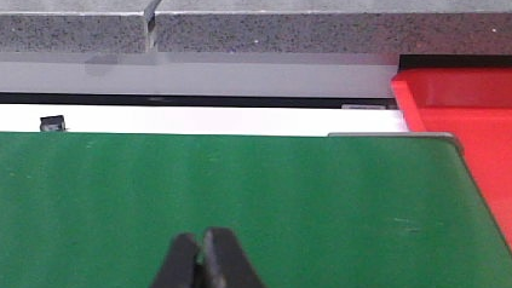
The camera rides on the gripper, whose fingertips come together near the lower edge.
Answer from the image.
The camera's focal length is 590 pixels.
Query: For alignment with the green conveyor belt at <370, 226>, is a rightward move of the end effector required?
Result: yes
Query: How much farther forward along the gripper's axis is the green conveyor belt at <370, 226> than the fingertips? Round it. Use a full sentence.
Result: Along the tool axis, the green conveyor belt at <370, 226> sits beyond the tool tip by 16 cm.
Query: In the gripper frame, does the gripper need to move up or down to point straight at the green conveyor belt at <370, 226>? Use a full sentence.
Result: In the gripper's own frame, pointing straight at the green conveyor belt at <370, 226> requires the gripper to move down.
